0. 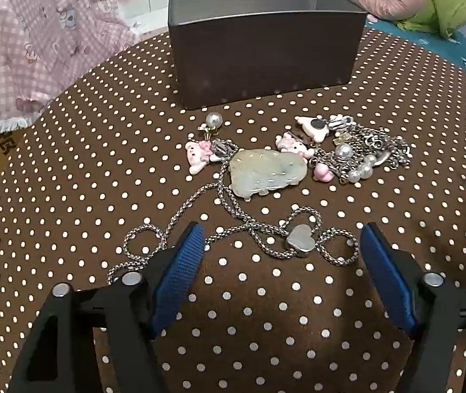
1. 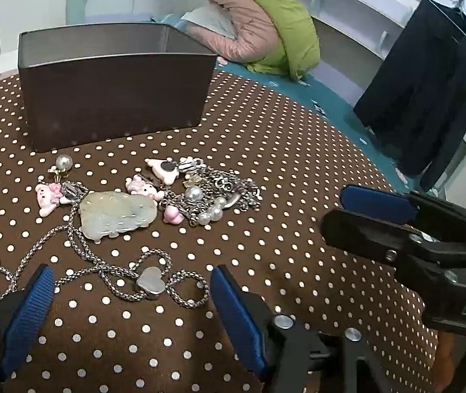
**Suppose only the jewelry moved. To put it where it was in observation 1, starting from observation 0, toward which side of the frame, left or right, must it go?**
left

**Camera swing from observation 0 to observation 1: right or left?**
right

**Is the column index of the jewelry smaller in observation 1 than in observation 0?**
yes

